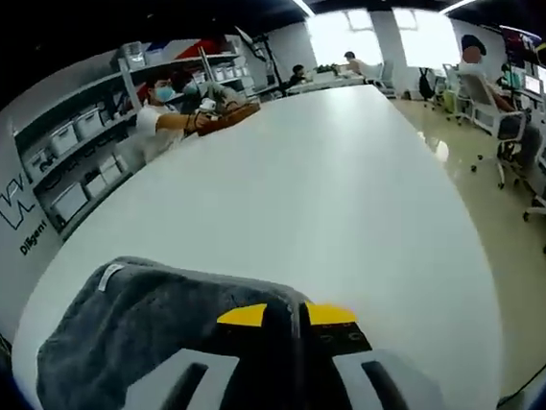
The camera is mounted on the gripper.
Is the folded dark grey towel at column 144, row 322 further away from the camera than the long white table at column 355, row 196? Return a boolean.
False
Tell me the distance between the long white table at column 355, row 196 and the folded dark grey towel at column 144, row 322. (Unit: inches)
About 9.8 in apart.
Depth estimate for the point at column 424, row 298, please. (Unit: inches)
Roughly 3.9 in.
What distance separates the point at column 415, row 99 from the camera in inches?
160.2 in from the camera.
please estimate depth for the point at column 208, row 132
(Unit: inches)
Maybe 37.6 in.
